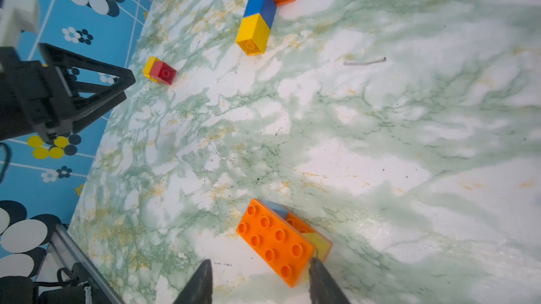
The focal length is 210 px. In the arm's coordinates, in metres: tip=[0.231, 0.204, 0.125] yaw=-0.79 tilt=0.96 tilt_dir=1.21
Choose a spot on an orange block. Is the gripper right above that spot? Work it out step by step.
Orange block: pixel (277, 244)
Where the gripper would land: (309, 262)
Error right in the picture ≈ -0.024 m
Error up in the picture ≈ 0.010 m
Picture right, in the arm's axes = (cos(yaw), sin(yaw)) = (cos(-0.79), sin(-0.79)) = (0.704, -0.710)
Picture up, in the arm's axes = (-sin(yaw), cos(yaw)) = (0.710, 0.704)
Move = error right × picture right + error up × picture up = -0.024 × (0.704, -0.710) + 0.010 × (0.710, 0.704) = (-0.010, 0.024) m
New position = tip + move = (0.231, 0.204) + (-0.010, 0.024) = (0.221, 0.228) m
Length of the move = √((-0.010)² + 0.024²) = 0.026 m
Lined up (within 0.02 m)? 0.026 ≥ 0.02, so no
